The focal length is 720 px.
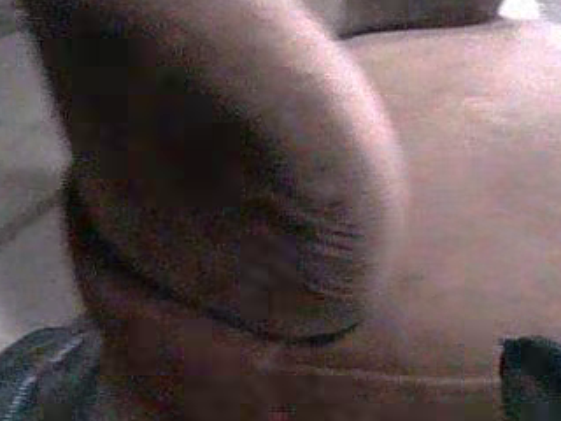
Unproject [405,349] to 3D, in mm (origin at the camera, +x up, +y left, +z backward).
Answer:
(-115, -103, -583)

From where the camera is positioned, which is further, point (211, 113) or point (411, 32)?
point (411, 32)

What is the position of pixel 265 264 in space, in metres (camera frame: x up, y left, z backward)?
(-0.041, 0.012, -0.542)

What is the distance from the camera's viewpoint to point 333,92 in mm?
474

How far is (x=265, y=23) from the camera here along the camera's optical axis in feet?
1.561

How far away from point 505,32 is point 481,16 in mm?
65

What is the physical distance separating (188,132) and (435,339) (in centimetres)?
26.2

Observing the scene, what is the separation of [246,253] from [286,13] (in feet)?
0.572

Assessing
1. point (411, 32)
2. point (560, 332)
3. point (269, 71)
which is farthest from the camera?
point (411, 32)

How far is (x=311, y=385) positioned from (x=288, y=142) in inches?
9.38

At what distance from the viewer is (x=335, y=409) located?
614 mm

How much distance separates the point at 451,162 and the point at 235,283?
0.294 m

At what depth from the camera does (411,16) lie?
3.505ft

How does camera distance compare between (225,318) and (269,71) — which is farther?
(225,318)

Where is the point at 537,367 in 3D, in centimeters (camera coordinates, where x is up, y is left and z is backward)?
(-2.1, -3.4, -9.4)

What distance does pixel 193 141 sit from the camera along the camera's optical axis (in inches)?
20.02

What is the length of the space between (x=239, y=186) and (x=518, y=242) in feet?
0.950

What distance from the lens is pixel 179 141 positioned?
51.6 cm

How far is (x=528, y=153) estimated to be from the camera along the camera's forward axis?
76.4 cm

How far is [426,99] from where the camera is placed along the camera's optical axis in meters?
0.853

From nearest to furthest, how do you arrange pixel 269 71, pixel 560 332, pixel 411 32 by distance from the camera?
pixel 269 71, pixel 560 332, pixel 411 32

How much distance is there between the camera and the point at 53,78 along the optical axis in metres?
0.564

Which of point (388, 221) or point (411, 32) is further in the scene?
point (411, 32)
